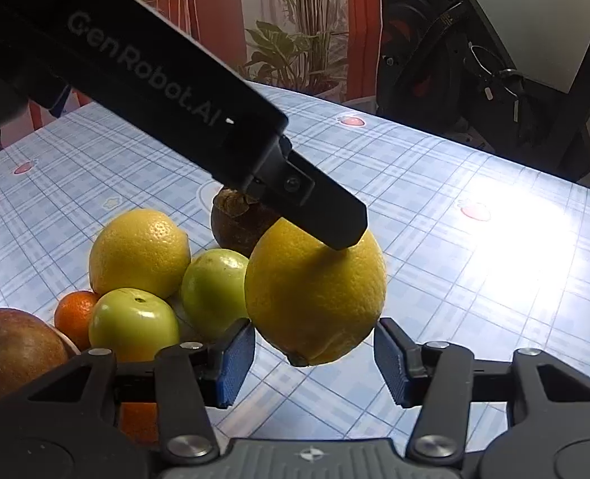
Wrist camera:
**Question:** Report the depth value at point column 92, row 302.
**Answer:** 8.4 inches

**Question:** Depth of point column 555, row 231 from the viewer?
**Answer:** 10.7 inches

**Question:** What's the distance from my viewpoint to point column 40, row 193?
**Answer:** 14.3 inches

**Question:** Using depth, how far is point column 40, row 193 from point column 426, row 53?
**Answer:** 39.2 inches

